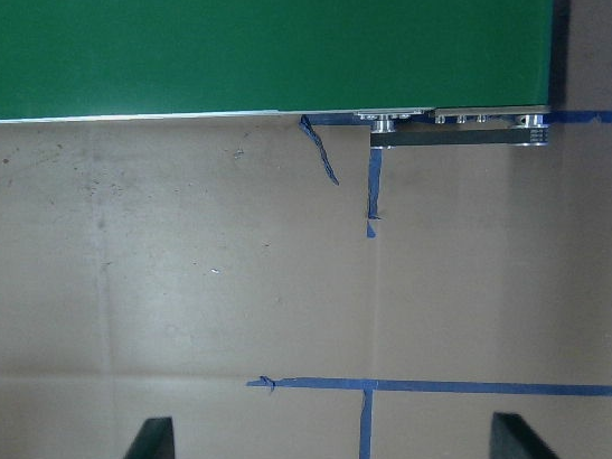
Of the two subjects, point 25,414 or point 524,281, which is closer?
point 524,281

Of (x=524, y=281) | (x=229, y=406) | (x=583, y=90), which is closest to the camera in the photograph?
(x=583, y=90)

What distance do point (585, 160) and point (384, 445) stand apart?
1.019 feet

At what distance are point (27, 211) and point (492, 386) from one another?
455mm

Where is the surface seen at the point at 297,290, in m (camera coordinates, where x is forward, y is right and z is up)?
(0.472, -0.008, -0.055)

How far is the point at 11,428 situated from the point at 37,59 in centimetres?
36.3

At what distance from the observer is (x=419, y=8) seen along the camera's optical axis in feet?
1.185

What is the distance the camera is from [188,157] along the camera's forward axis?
1.494 feet

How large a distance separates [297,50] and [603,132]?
265mm

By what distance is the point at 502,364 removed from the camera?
474 mm

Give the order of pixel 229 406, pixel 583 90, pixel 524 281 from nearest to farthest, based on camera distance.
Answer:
pixel 583 90 < pixel 524 281 < pixel 229 406

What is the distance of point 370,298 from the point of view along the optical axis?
470mm

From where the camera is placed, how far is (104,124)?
1.490ft

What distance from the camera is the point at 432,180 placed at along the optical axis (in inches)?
17.70

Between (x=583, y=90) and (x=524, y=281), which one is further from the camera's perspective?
(x=524, y=281)

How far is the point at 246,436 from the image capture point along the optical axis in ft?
1.633

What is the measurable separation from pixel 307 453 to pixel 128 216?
0.281 metres

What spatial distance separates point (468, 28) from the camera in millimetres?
362

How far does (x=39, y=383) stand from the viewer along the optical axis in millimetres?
499

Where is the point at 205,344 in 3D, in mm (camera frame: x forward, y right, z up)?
(484, -95, -108)

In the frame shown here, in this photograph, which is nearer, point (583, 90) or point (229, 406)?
point (583, 90)

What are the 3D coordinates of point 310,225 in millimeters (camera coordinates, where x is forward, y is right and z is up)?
(461, 4, 3)

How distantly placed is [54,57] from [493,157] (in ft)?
1.163
